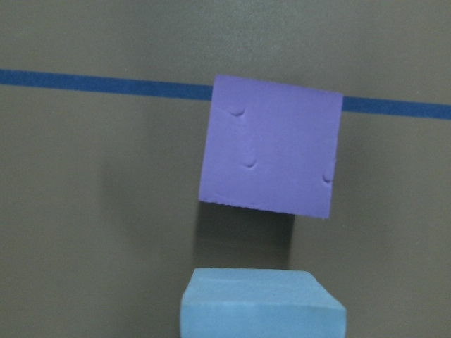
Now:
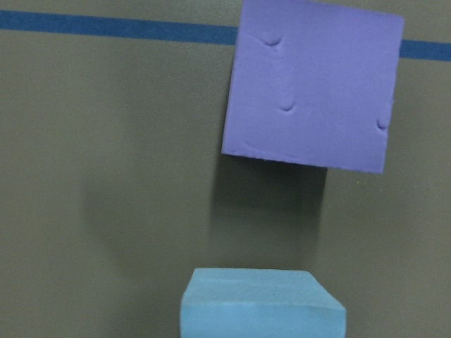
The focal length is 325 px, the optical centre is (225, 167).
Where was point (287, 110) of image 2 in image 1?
[249, 166]
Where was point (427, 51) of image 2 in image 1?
[380, 106]
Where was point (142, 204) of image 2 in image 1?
[134, 236]
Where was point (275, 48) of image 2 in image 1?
[240, 118]
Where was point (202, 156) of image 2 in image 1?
[187, 195]
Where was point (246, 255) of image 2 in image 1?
hidden
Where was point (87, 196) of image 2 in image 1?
[86, 228]
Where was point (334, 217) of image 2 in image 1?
[301, 249]
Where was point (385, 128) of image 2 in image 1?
[330, 181]
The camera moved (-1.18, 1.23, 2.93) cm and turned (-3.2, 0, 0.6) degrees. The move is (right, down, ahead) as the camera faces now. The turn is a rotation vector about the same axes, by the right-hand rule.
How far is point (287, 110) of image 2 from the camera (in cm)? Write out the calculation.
Match in image 1: (249, 166)
Lens distortion: small
Corrected for the turn = (249, 166) rotated by (3.2, 0, -0.6) degrees = (249, 148)
Disparity in x = 249 - 287 = -38 px
Pixels from centre = 249 - 225 = 24 px
Depth = (focal length * move right - pixels from centre * move ahead) / disparity = (325 * (-1.18) - 24 * 2.93) / (-38) = (-383.5 - 70.32) / (-38) = -453.82 / (-38) = 11.9 cm
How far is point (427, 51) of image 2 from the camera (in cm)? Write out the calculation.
Match in image 1: (380, 106)
Lens distortion: small
Corrected for the turn = (380, 106) rotated by (3.2, 0, -0.6) degrees = (381, 85)
Disparity in x = 381 - 427 = -46 px
Pixels from centre = 381 - 225 = 156 px
Depth = (focal length * move right - pixels from centre * move ahead) / disparity = (325 * (-1.18) - 156 * 2.93) / (-46) = (-383.5 - 457.08) / (-46) = -840.58 / (-46) = 18.3 cm
